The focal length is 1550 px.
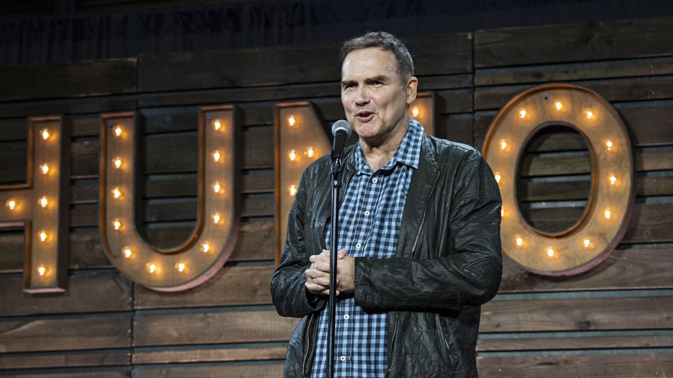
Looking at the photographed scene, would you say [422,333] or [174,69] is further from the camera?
[174,69]

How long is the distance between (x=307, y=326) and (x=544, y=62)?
510 cm

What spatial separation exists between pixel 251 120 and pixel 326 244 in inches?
211

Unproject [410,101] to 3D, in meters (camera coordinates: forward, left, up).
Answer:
(4.95, -0.24, 0.28)

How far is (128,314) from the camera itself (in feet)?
32.2

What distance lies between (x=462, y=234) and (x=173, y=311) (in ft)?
18.3

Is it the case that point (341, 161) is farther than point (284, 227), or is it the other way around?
point (284, 227)

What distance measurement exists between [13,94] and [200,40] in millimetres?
1335

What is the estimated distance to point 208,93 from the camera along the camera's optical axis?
33.0ft

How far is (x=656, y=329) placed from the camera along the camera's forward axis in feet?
28.6

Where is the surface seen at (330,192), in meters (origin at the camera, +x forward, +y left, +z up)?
(4.78, 0.02, -0.01)

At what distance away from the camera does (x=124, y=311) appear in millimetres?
9828

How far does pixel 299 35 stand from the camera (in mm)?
10180

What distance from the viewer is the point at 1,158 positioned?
10453 millimetres

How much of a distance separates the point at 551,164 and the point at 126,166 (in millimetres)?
2729

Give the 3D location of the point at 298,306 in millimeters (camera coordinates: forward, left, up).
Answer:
(4465, 110, -340)

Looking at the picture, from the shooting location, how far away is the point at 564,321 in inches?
348

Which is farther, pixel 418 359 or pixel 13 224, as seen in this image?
pixel 13 224

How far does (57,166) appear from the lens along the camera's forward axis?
10172 mm

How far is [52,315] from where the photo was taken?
1002cm

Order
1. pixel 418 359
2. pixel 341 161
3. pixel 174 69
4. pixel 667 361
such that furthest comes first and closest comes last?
pixel 174 69, pixel 667 361, pixel 341 161, pixel 418 359

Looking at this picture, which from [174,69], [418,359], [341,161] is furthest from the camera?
[174,69]

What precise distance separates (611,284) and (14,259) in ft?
12.8
